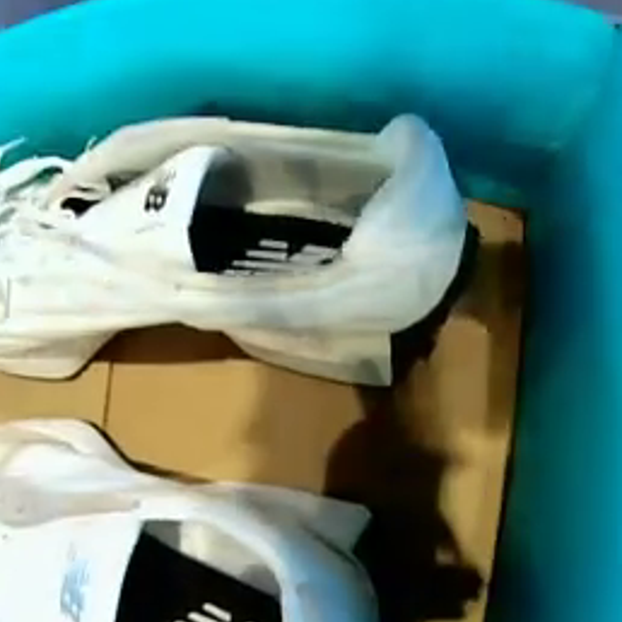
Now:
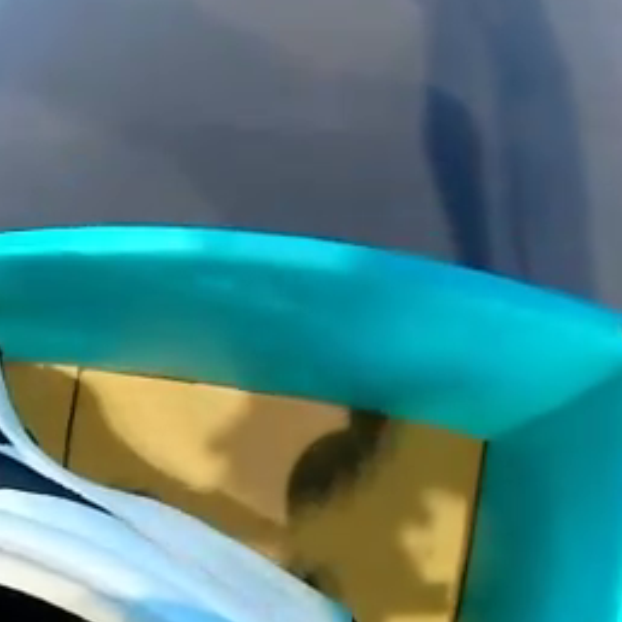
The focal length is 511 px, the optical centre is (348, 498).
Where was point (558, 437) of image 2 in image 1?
[582, 142]
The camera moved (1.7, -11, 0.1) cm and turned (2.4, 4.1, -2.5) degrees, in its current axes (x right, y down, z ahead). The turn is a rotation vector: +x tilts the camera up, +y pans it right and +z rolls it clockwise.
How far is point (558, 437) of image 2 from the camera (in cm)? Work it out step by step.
Same point in image 1: (582, 142)
Lens distortion: too large to triangulate
Depth by eye ≈ 16.1 cm
